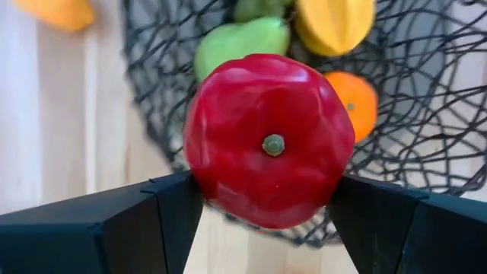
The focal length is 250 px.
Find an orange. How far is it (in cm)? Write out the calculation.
Position in the image: (355, 91)
Edge pixels: (344, 72), (371, 130)
Size in the image = √((371 − 344)² + (130 − 72)²) = 64 px
Actual size ≈ 6.0 cm
Depth = focal length × actual size ÷ size in the image = 250 × 6.0 ÷ 64 = 23.4 cm
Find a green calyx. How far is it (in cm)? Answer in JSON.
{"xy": [272, 144], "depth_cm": 8.3}
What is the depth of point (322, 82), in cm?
8.5
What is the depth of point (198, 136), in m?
0.088
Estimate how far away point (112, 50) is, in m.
0.267
